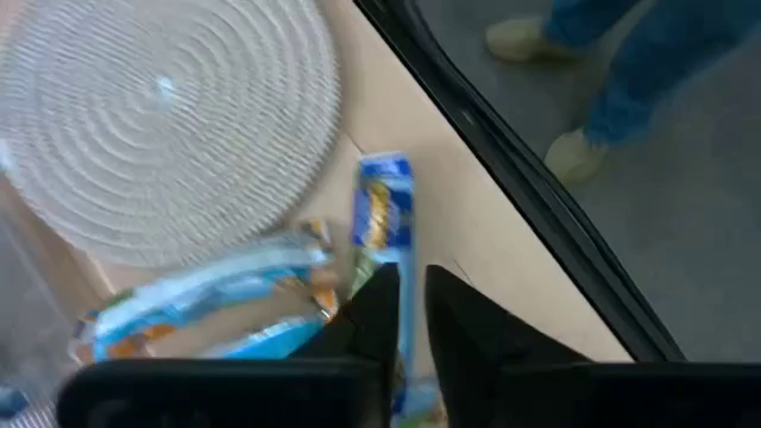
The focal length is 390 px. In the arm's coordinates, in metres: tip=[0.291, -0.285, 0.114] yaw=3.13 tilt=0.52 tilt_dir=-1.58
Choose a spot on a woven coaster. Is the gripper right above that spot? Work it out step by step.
Woven coaster: at (170, 95)
Going straight down, the gripper lands at: (402, 284)
Offset right in the picture ≈ -0.141 m
Offset up in the picture ≈ 0.115 m
Picture right, in the arm's axes = (cos(yaw), sin(yaw)) = (cos(3.13), sin(3.13)) = (-1.000, 0.012)
Picture up, in the arm's axes = (-sin(yaw), cos(yaw)) = (-0.012, -1.000)
Move = offset right * picture right + offset up * picture up = -0.141 * (-1.000, 0.012) + 0.115 * (-0.012, -1.000) = (0.140, -0.117) m
Target = tip + move = (0.291, -0.285) + (0.140, -0.117) = (0.431, -0.402) m
Distance to move = sqrt(0.140^2 + (-0.117)^2) = 0.182 m
Lined up (within 0.02 m)? 0.182 >= 0.02, so no
